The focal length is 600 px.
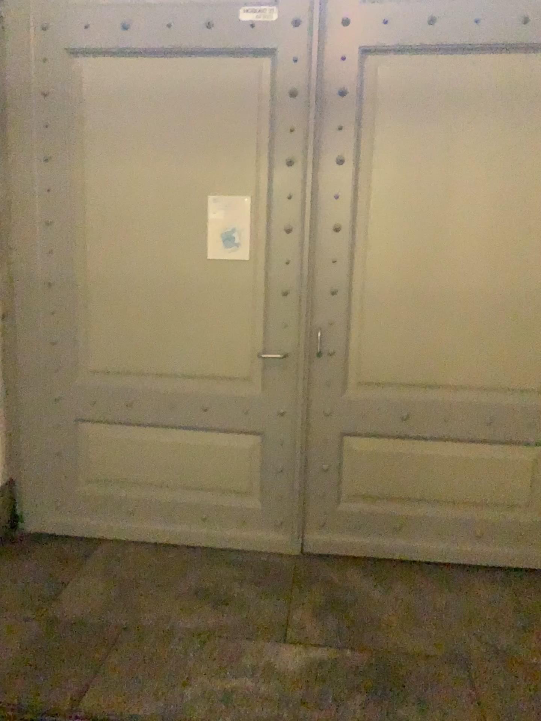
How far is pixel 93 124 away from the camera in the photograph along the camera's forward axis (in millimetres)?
2947

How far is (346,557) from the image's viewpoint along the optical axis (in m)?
3.11

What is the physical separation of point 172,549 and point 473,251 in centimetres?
214

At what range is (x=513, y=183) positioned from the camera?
2803mm

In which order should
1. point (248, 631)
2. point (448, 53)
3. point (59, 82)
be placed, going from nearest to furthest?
point (248, 631) < point (448, 53) < point (59, 82)

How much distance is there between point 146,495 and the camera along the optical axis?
3.20 meters

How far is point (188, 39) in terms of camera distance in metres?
2.83

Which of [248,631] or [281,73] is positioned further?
[281,73]

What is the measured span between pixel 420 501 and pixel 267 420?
0.88 meters

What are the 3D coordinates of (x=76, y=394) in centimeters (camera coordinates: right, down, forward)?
(-101, 22, 317)

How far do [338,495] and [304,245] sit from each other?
1283mm

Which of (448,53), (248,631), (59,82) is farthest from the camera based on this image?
(59,82)

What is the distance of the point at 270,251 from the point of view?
292 centimetres

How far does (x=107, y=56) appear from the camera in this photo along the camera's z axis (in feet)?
9.48

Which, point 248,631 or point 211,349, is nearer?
point 248,631

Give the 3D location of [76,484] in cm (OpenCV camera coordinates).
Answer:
(-104, 71, 324)

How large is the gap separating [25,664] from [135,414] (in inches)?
48.7

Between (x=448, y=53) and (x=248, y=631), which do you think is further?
(x=448, y=53)

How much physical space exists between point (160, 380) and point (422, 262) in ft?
4.70

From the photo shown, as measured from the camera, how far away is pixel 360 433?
3.05m

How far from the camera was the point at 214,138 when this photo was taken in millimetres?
2889

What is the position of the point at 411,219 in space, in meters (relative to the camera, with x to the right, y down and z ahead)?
(0.68, -0.63, 2.88)

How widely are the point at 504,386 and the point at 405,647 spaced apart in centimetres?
129
